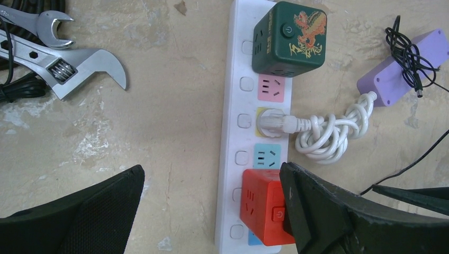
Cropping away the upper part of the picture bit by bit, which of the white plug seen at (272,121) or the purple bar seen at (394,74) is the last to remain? The white plug.
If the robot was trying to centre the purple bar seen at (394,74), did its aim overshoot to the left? Yes.
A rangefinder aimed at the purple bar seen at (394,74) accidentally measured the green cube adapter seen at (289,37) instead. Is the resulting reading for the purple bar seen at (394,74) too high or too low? Too low.
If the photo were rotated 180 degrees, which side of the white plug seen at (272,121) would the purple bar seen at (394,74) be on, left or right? Left.
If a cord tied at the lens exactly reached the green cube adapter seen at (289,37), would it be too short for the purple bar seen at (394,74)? Yes.
